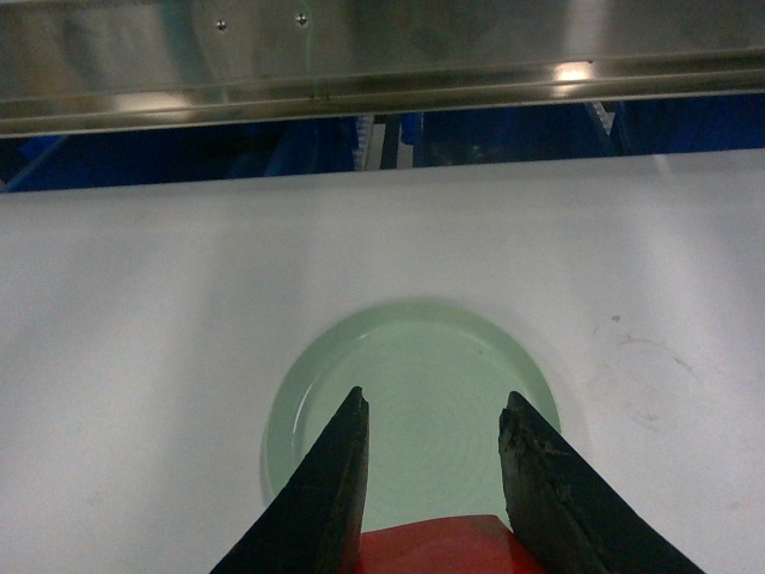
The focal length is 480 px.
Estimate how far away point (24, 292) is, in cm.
42.1
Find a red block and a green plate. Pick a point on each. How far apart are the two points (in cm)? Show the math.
Red block: at (438, 544), depth ≈ 8.0 cm
Green plate: at (412, 360), depth ≈ 34.0 cm
Offset across the image ≈ 1.0 cm
Depth offset = 34.0 - 8.0 = 26.0 cm
Total distance = √(offset across the image² + depth offset²) = √(1.0² + 26.0²) = 26.0 cm
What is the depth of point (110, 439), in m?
0.333
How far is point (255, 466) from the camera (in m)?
0.310
